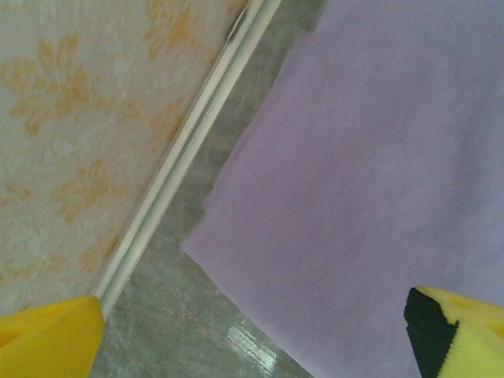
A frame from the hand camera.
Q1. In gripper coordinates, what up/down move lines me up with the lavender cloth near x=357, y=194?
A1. 0.024 m down.

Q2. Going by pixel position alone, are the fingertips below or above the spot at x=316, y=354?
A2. Above.

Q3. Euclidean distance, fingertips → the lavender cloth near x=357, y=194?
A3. 0.145 m.

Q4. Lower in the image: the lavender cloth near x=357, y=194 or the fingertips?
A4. The fingertips.

